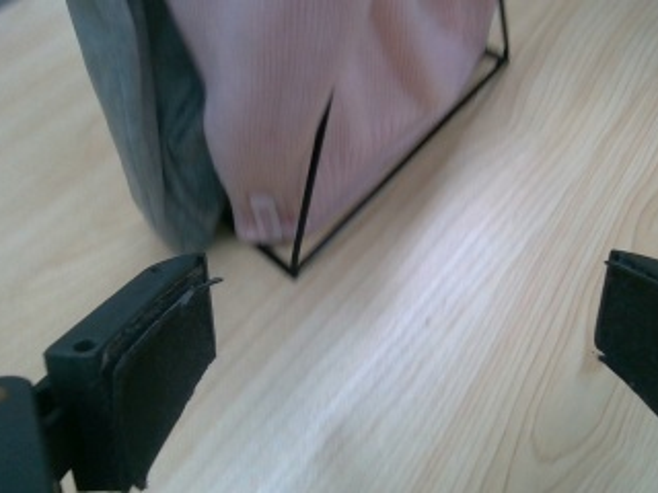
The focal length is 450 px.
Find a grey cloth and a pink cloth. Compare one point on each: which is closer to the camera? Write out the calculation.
Grey cloth: at (144, 79), depth: about 15.0 cm
Pink cloth: at (383, 52), depth: about 19.1 cm
Depths: 15.0 < 19.1
Closer to the camera: grey cloth
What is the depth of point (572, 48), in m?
0.279
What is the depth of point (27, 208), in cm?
24.9
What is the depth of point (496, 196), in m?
0.232
